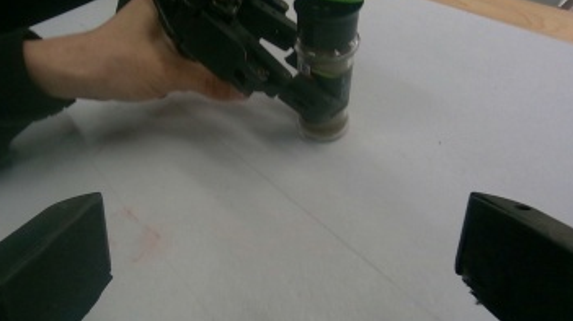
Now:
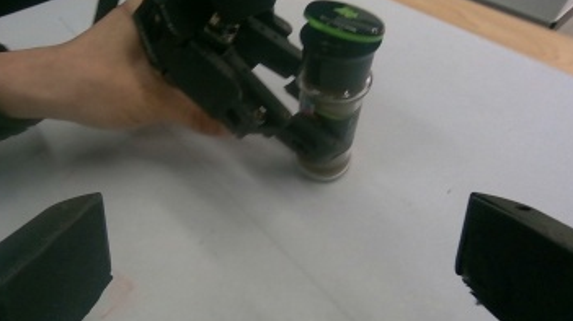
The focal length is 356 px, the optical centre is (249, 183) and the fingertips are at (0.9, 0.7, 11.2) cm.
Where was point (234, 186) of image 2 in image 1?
[244, 150]
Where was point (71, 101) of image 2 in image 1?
[101, 76]
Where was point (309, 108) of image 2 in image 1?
[307, 70]
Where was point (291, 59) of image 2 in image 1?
[288, 31]
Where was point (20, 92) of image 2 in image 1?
[59, 70]
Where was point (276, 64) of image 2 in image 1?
[276, 38]
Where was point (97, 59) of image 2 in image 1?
[122, 39]
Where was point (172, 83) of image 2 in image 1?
[187, 55]
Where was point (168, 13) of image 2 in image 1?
out of view
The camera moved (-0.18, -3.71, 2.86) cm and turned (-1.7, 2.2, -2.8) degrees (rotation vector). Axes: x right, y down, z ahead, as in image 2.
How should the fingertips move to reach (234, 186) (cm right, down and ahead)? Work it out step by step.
Same point in image 1: (244, 150)
Lens distortion: small
Corrected for the turn = (244, 150) rotated by (1.7, -2.2, 2.8) degrees = (232, 139)
Shift in y = 139 - 186 = -47 px
Pixels from centre = 139 - 183 = -44 px
Depth = (focal length * move down - pixels from centre * move ahead) / shift = (356 * (-3.71) - (-44) * 2.86) / (-47) = (-1320.76 - (-125.84)) / (-47) = -1194.92 / (-47) = 25.4 cm
Right of the camera = (x - centre x) * depth / focal length = (234 - 249) * 25.4 / 356 = -1.1 cm
Down from the camera = (y - centre y) * depth / focal length = (186 - 183) * 25.4 / 356 = 0.2 cm
From the fingertips = (right, down, depth) - fingertips = (-1.1, 0.2, 25.4) - (0.9, 0.7, 11.2) = (-2.0, -0.5, 14.2) cm
Between the fingers? no
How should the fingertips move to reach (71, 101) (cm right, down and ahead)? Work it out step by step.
Same point in image 1: (101, 76)
Lens distortion: small
Corrected for the turn = (101, 76) rotated by (1.7, -2.2, 2.8) degrees = (89, 55)
Shift in y = 55 - 101 = -46 px
Pixels from centre = 55 - 183 = -128 px
Depth = (focal length * move down - pixels from centre * move ahead) / shift = (356 * (-3.71) - (-128) * 2.86) / (-46) = (-1320.76 - (-366.08)) / (-46) = -954.68 / (-46) = 20.8 cm
Right of the camera = (x - centre x) * depth / focal length = (71 - 249) * 20.8 / 356 = -10.4 cm
Down from the camera = (y - centre y) * depth / focal length = (101 - 183) * 20.8 / 356 = -4.8 cm
From the fingertips = (right, down, depth) - fingertips = (-10.4, -4.8, 20.8) - (0.9, 0.7, 11.2) = (-11.3, -5.5, 9.6) cm
Between the fingers? no
